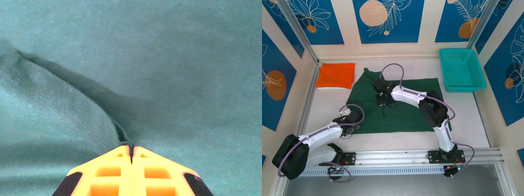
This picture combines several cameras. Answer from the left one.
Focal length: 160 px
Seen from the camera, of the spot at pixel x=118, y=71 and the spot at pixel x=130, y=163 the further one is the spot at pixel x=118, y=71.
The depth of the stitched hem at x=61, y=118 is 5 inches.
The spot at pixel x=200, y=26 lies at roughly 4 inches from the camera.
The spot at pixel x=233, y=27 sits 4 inches from the camera.
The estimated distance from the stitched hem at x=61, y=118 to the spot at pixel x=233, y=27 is 5 inches.
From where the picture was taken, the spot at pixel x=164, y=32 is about 5 inches away.
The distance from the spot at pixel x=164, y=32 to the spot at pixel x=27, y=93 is 4 inches.
